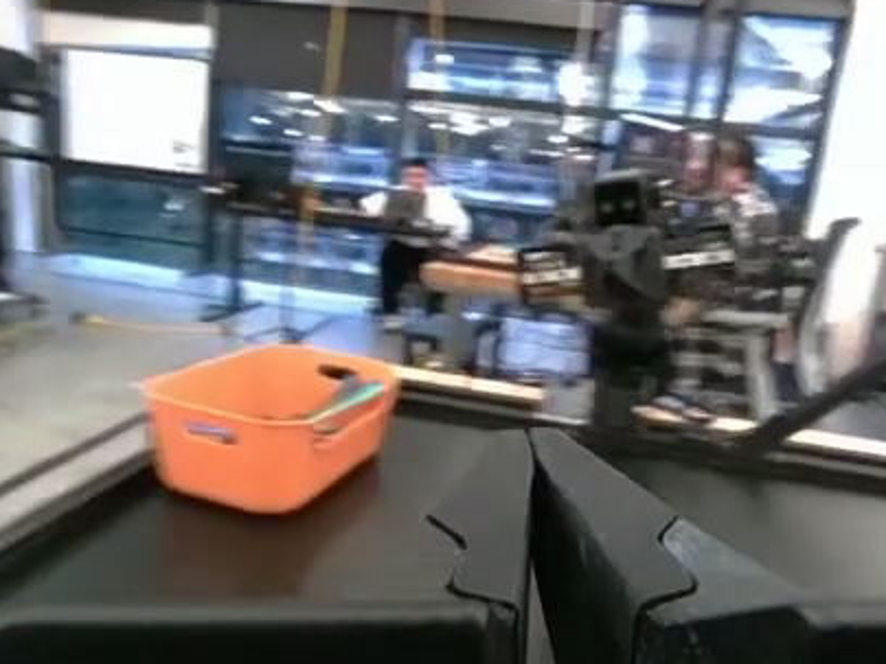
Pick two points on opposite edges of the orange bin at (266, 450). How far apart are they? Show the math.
Real span ≈ 19.6 cm
Opposite edges: (158, 446), (392, 411)
Span in pixels = √((392 − 158)² + (446 − 411)²) = 237 px
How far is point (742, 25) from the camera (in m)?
3.73
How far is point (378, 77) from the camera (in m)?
4.27
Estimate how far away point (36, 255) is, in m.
4.59
